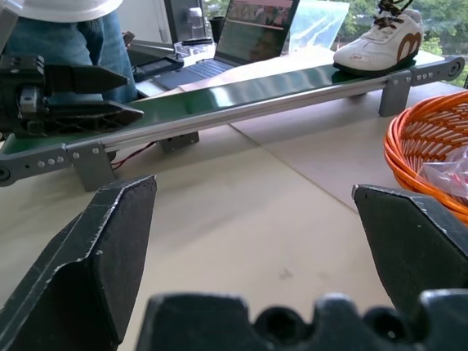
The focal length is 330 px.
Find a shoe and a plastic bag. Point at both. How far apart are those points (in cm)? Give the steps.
Shoe: pixel (387, 48), depth ~ 43.4 cm
Plastic bag: pixel (467, 175), depth ~ 26.2 cm
Gap across the image ~ 17.1 cm
Depth gap = 43.4 - 26.2 = 17.2 cm
Total distance = sqrt(gap across the image**2 + depth gap**2) = sqrt(17.1**2 + 17.2**2) = 24.3 cm
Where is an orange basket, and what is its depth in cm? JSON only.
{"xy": [432, 128], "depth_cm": 35.2}
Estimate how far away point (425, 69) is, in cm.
45.1
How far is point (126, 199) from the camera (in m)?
0.077
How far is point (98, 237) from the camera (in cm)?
6.3
